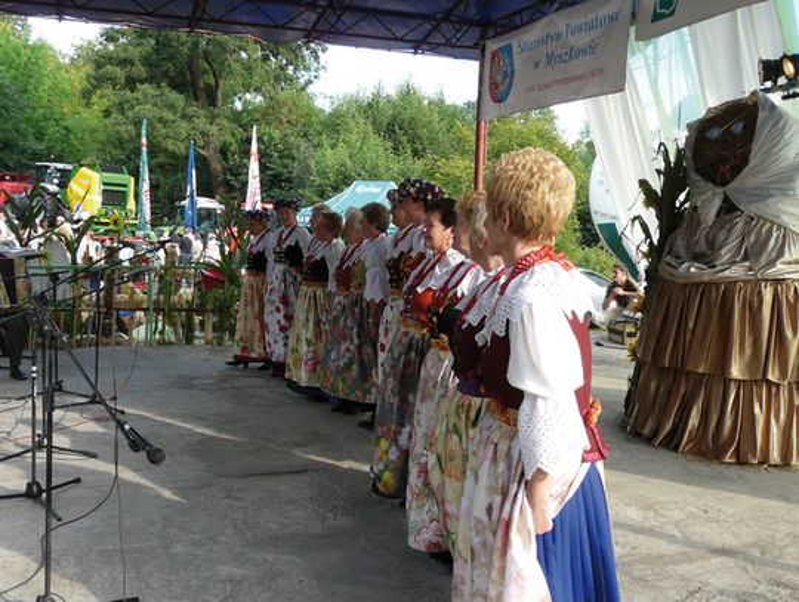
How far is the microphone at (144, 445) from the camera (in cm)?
229.9
